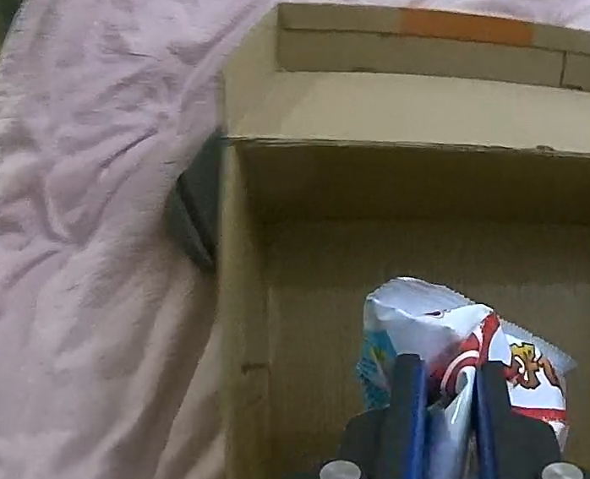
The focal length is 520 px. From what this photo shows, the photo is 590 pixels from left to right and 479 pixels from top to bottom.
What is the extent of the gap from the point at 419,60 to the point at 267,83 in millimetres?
117

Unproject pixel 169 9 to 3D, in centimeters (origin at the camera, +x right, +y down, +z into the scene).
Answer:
(-11.5, -18.7, 40.1)

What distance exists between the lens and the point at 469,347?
0.110 meters

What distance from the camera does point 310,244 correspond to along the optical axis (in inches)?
11.15

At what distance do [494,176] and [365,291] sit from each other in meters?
0.097

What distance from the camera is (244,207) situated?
0.212 metres

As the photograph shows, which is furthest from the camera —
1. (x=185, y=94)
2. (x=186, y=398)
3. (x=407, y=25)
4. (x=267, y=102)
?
(x=185, y=94)

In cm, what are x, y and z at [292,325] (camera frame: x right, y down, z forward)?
(-0.2, 4.5, 27.5)

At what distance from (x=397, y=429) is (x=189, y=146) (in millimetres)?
312

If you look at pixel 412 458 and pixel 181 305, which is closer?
pixel 412 458

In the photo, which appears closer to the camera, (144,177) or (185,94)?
(144,177)

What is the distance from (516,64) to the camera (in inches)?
13.08

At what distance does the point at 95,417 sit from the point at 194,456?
0.063m

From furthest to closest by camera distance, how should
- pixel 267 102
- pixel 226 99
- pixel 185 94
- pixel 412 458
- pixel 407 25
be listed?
pixel 185 94
pixel 407 25
pixel 267 102
pixel 226 99
pixel 412 458

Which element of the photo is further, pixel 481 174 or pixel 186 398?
pixel 186 398

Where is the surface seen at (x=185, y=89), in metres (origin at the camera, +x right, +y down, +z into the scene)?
(-0.093, -0.118, 0.404)

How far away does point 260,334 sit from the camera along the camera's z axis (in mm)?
254

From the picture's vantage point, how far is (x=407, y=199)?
9.80 inches

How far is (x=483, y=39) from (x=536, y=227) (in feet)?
0.472

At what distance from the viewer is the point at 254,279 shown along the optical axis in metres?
0.244

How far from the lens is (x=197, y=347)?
29.4cm

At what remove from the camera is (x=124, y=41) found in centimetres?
37.5

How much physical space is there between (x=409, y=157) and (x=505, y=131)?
0.045m
